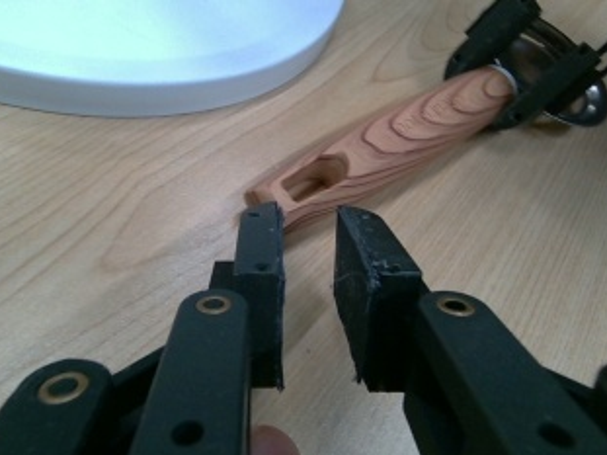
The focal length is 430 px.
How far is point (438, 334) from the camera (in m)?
0.06
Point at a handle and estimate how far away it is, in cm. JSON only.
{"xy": [332, 176], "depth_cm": 12.3}
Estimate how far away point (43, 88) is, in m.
0.11
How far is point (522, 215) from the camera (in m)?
0.15
